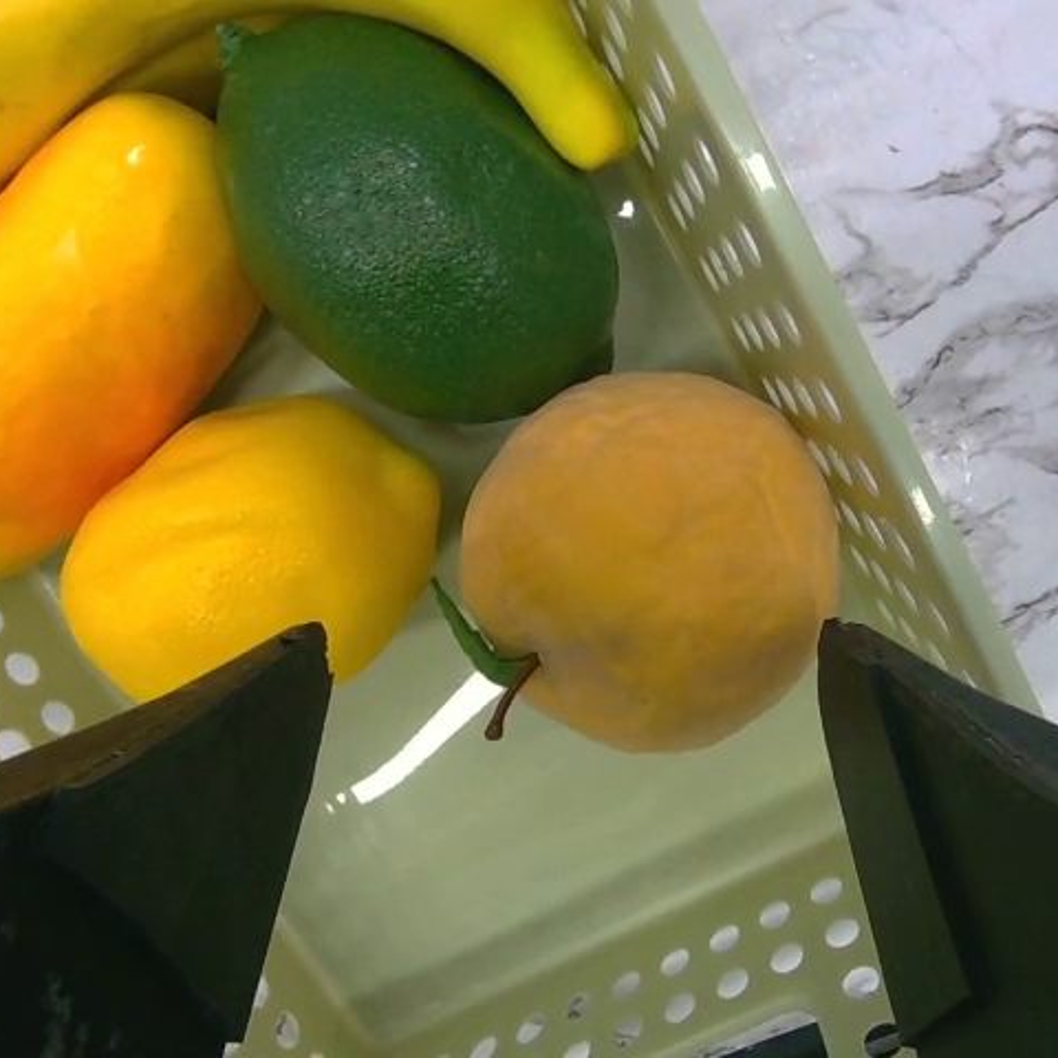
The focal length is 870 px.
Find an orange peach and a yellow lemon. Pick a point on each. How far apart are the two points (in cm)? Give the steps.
Orange peach: pixel (649, 563), depth ≈ 14.4 cm
Yellow lemon: pixel (241, 541), depth ≈ 16.4 cm
Difference in the image plane ≈ 7.7 cm
Depth difference = 16.4 − 14.4 = 2.0 cm
Straight-line distance = √(difference in the image plane² + depth difference²) = √(7.7² + 2.0²) = 8.0 cm
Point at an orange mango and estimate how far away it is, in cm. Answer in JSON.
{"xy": [31, 353], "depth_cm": 16.0}
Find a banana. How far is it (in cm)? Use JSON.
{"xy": [31, 67], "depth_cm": 14.7}
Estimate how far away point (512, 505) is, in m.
0.16
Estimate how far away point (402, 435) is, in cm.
21.8
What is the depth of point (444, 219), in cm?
14.8
